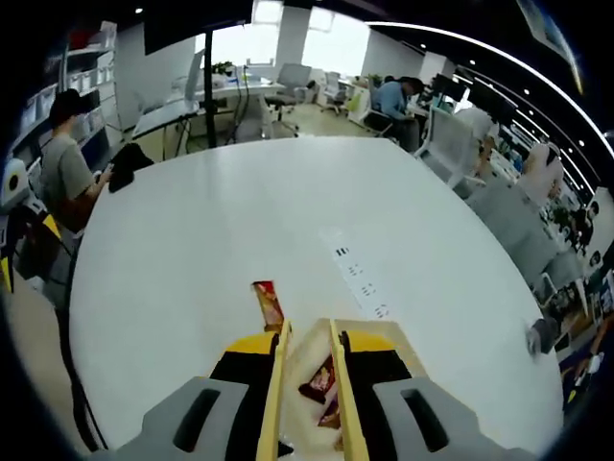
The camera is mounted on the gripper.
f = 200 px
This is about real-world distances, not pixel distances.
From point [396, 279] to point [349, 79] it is 460 cm.
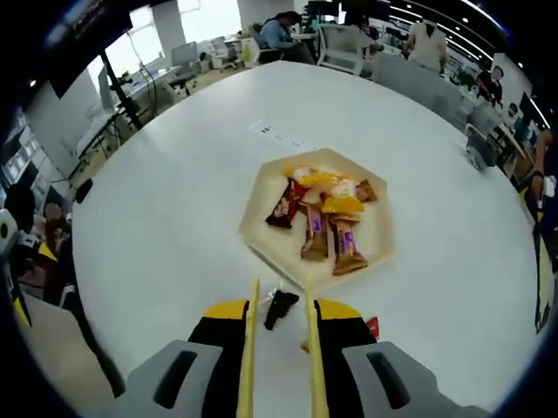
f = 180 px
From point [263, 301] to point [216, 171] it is 24 cm.
